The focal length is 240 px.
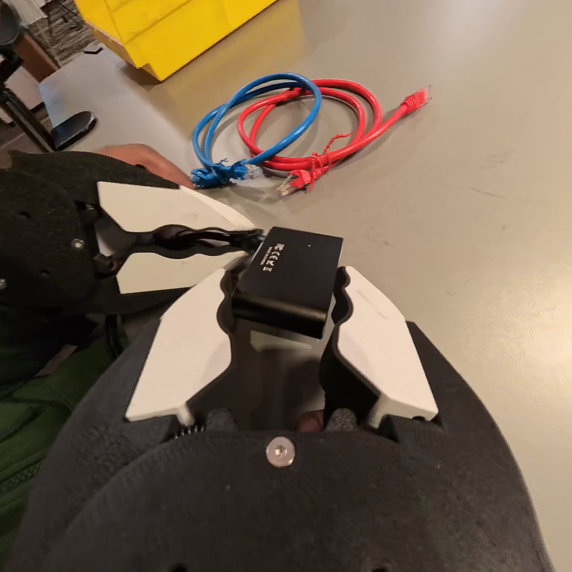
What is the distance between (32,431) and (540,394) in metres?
0.364

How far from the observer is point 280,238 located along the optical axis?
155 mm

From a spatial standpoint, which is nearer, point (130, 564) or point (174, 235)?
point (130, 564)

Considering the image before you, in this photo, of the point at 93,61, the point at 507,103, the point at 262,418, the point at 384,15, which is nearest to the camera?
the point at 262,418

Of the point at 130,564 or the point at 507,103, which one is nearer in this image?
the point at 130,564

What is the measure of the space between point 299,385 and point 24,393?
0.281m

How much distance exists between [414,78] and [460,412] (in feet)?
1.026

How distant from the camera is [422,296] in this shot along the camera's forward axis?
15.8cm

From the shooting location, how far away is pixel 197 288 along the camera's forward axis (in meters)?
0.108

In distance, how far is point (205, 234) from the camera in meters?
0.180

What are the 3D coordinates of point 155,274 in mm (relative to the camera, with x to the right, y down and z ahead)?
(-85, -7, 155)

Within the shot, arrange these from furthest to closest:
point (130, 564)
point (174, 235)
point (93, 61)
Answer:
point (93, 61), point (174, 235), point (130, 564)

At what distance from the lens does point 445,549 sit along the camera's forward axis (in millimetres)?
38

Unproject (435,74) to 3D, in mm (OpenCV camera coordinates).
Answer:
(147, -208, 236)

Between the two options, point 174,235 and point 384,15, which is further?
point 384,15

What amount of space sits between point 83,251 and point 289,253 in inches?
4.56

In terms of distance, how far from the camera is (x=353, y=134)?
22.9 centimetres

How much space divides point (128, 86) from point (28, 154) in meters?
0.382

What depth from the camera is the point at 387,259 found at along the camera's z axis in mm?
173

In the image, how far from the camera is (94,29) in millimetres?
365

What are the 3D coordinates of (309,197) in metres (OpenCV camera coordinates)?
(0.020, -0.078, 0.212)

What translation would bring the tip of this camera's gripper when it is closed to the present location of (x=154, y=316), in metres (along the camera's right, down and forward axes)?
(-0.106, 0.034, 0.052)

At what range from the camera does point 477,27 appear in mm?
250

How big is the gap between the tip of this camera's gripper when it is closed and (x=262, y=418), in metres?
0.093

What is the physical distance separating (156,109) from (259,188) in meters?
0.236

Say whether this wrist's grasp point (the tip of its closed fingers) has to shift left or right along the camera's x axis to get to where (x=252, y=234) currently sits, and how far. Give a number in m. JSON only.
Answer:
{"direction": "left", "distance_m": 0.022}

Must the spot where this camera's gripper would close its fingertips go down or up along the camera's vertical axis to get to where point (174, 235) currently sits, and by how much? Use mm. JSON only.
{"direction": "up", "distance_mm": 28}
